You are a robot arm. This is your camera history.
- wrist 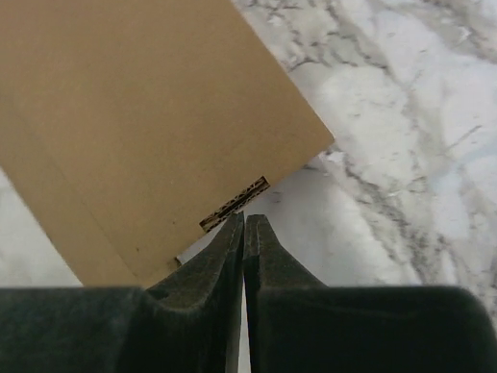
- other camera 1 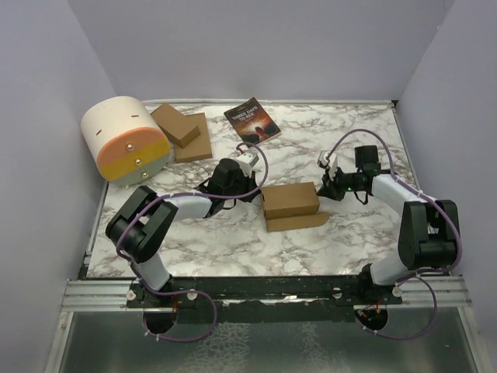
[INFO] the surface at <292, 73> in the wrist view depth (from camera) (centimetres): 19.4
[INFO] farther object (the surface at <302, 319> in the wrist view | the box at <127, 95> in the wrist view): box at <127, 95> in the wrist view
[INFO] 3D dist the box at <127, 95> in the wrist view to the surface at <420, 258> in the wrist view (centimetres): 15.8
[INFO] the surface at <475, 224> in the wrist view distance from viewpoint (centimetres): 18.6
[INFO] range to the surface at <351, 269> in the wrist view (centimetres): 19.3
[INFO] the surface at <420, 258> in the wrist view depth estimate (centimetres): 19.0
